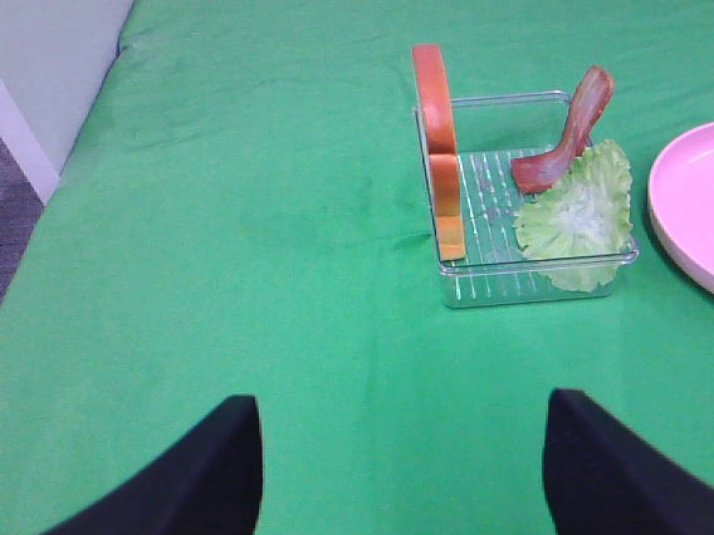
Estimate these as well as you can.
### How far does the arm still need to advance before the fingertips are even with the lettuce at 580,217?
Something like 35.5 centimetres.

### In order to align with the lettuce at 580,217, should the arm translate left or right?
Right, as far as I can tell.

